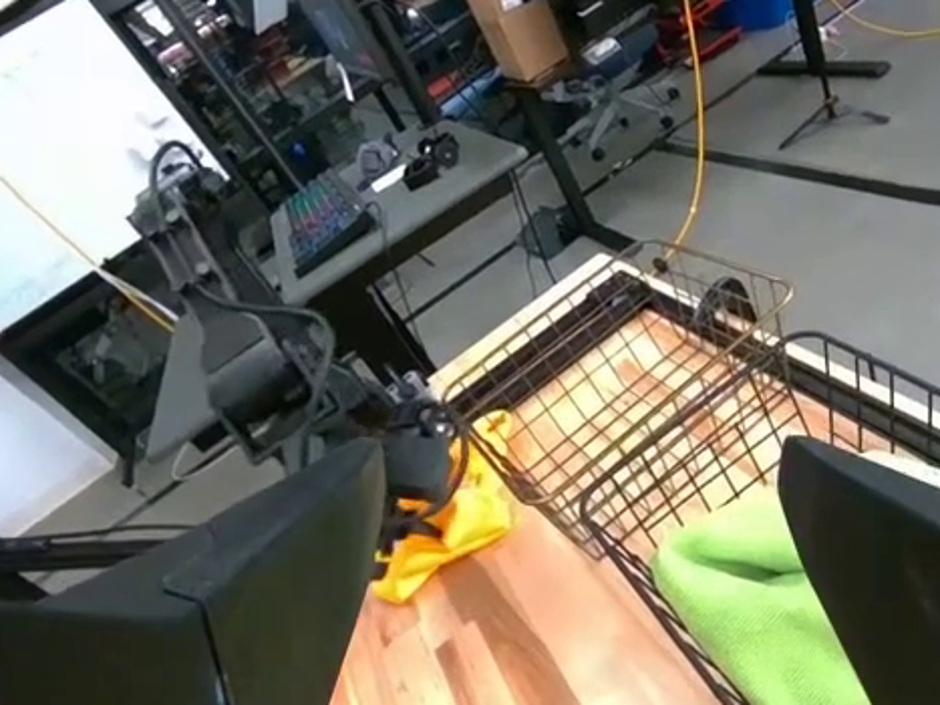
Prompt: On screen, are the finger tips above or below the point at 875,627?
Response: above

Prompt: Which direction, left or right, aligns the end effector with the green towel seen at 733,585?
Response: right

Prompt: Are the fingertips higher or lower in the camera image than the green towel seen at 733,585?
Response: higher

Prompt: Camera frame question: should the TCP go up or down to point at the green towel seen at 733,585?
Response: down

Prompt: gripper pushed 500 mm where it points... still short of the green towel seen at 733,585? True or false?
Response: false

